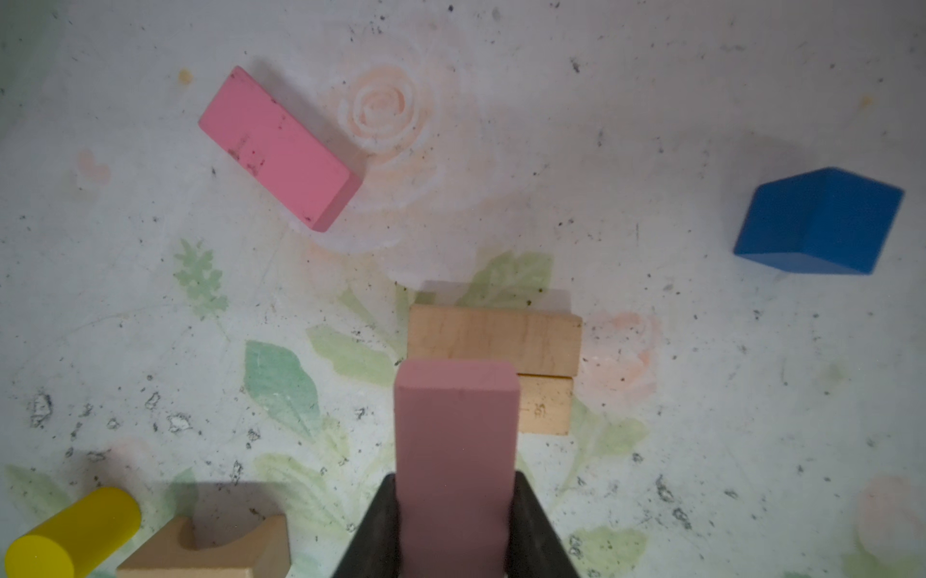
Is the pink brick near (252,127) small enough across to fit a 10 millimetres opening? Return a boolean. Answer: false
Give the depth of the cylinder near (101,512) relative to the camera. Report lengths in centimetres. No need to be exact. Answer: The depth is 15 centimetres.
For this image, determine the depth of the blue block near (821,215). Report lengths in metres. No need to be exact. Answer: About 0.12 metres.
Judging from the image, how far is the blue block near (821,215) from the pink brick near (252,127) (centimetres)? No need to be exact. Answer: Best guess: 22 centimetres.
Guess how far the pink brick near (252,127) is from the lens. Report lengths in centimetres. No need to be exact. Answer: Approximately 13 centimetres.
